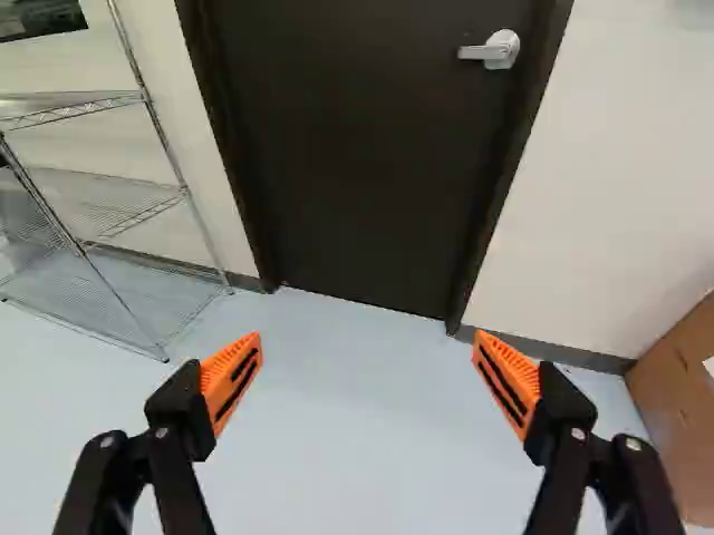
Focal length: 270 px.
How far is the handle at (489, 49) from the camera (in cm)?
63.9
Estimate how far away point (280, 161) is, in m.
1.023
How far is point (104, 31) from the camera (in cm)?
83.2
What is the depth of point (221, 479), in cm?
77.5
